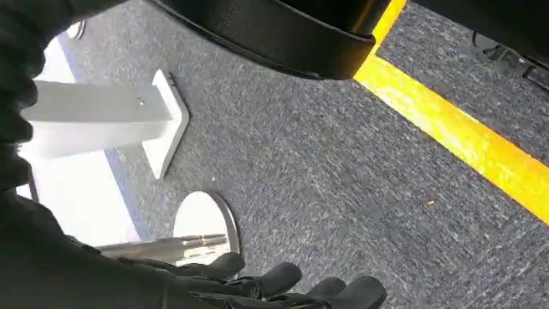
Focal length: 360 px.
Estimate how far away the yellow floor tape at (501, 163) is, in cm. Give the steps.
Physical size: about 5.6 cm
Endpoints: (489, 180), (515, 146)
Size in the image = sqrt((515 - 489)^2 + (180 - 146)^2) = 43 px
Distance = focal length * physical size / size in the image = 360 * 5.6 / 43 = 46.9 cm
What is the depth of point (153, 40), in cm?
120.3
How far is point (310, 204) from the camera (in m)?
0.760
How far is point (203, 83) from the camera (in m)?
1.012
